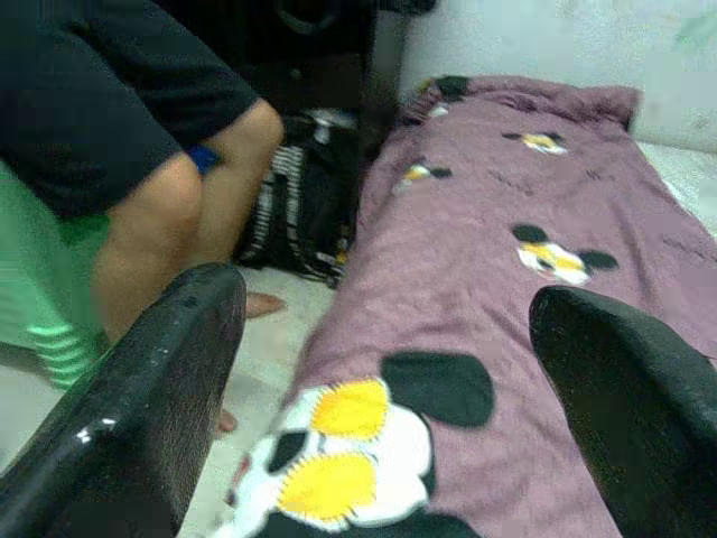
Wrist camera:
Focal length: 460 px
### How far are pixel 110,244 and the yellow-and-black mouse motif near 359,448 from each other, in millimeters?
465

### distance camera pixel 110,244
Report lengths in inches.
24.4

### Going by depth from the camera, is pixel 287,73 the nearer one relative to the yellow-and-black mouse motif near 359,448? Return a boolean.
False

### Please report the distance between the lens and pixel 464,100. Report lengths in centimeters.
119.0

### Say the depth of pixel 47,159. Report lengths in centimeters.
56.0

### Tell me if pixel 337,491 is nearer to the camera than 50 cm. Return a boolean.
True

